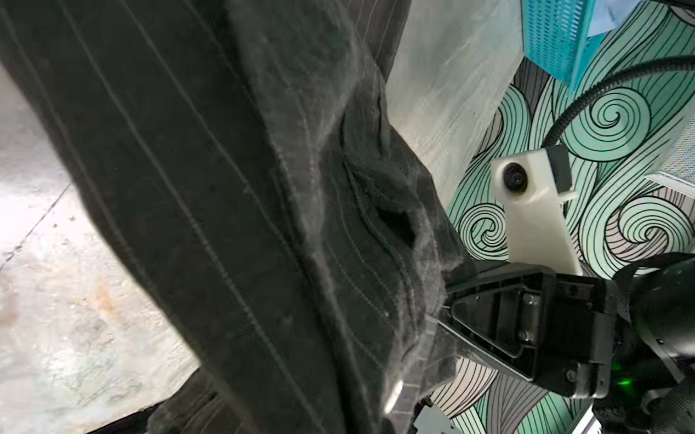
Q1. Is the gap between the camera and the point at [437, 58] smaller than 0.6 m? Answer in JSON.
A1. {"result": true}

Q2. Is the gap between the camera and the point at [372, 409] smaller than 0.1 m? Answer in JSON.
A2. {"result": true}

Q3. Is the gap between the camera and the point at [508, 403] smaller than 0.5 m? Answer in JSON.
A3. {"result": false}

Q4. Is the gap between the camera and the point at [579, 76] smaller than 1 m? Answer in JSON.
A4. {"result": true}

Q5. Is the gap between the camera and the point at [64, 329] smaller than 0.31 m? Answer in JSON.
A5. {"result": true}

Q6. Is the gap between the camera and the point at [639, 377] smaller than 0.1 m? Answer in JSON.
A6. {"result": false}

